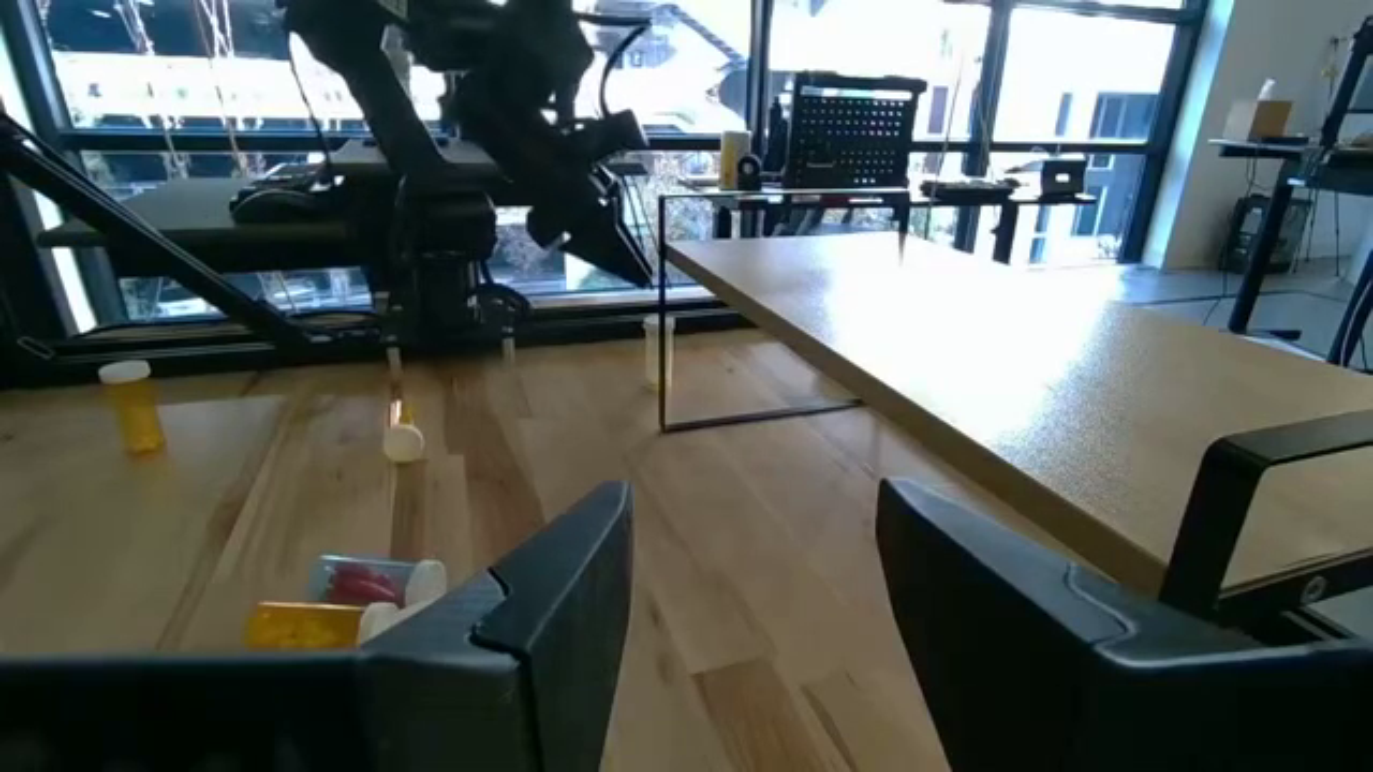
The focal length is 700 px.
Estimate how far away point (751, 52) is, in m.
3.344
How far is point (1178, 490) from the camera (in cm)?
18.9
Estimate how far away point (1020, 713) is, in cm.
6.9
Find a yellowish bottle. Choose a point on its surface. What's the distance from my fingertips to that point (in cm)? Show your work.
Where the fingertips would meet: pixel (767, 504), depth ≈ 10.9 cm
Yellowish bottle: pixel (125, 376), depth ≈ 47.1 cm
Forward = object depth − fingertip depth = 47.1 − 10.9 = 36.2 cm
Right of the fingertips ≈ -40.4 cm
Down from the fingertips ≈ -2.5 cm
Distance = √(forward² + right² + down²) = √(36.2² + (-40.4)² + (-2.5)²) = 54.3 cm
